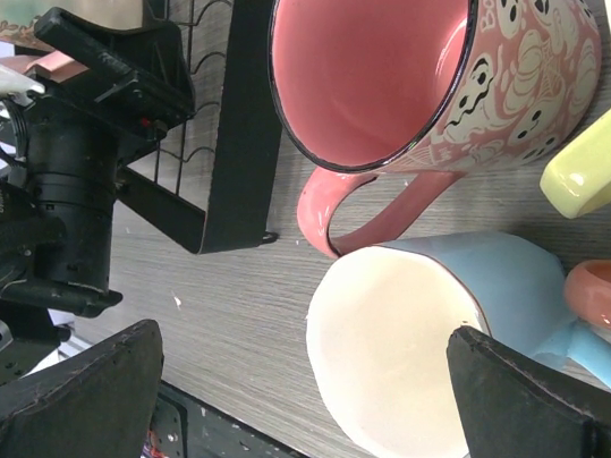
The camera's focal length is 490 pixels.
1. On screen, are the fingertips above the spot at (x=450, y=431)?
Yes.
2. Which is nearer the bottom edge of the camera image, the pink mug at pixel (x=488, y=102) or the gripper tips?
The gripper tips.
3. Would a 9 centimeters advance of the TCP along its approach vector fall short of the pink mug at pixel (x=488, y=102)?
No.
